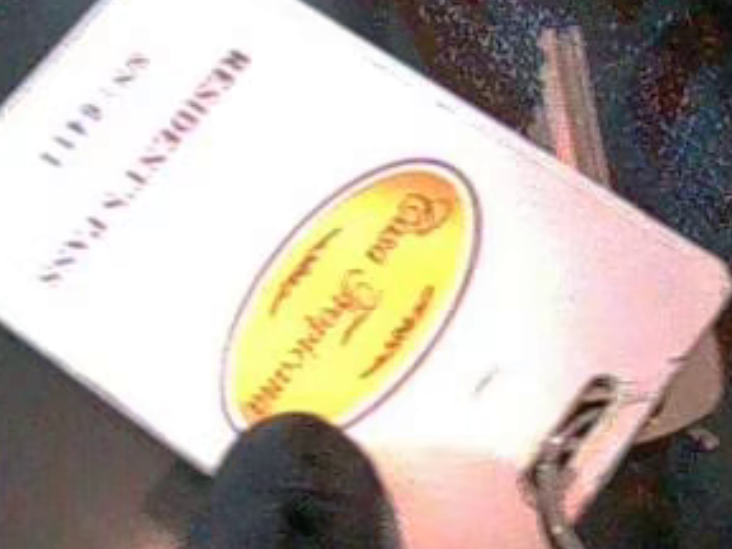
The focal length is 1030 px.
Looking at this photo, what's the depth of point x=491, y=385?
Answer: 0.113 m.
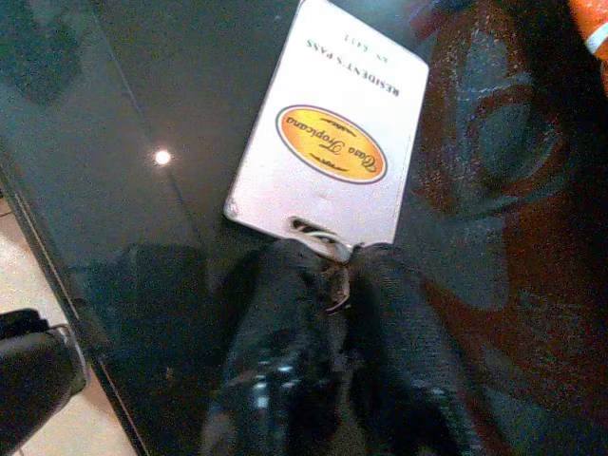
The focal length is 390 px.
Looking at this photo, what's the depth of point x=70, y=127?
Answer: 0.094 m.
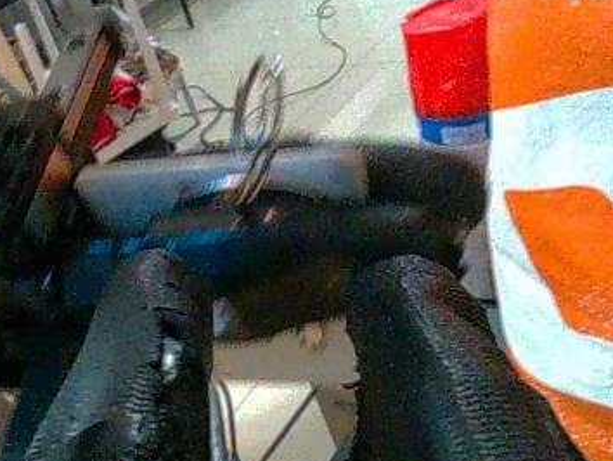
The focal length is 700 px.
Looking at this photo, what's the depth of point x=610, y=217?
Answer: 0.243 m.
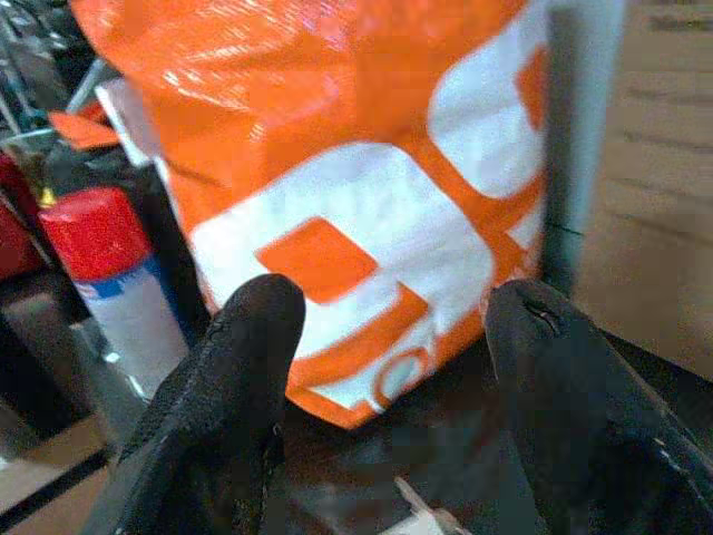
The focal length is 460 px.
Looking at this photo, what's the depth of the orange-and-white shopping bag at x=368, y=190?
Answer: 0.303 m.
